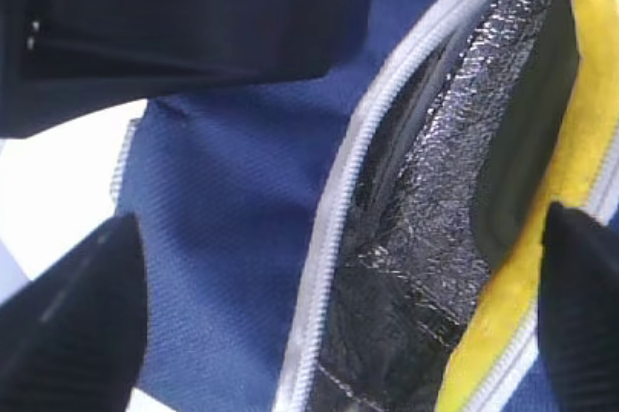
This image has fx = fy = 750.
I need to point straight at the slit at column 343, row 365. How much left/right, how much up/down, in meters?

Right 0.003 m, down 0.137 m

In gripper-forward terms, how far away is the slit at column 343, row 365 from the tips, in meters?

Roughly 0.122 m

